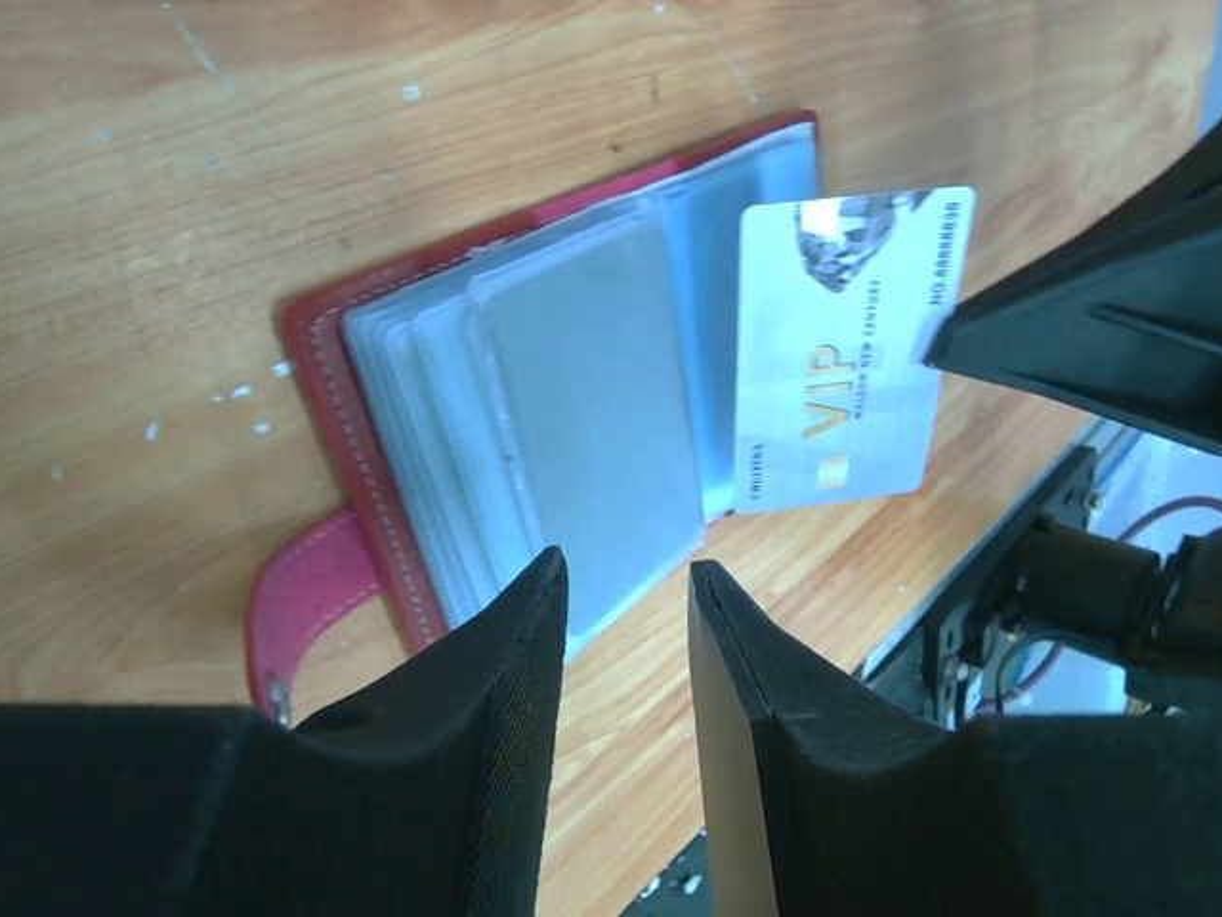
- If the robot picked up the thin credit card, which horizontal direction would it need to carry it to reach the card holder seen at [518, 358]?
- Left.
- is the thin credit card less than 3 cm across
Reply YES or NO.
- NO.
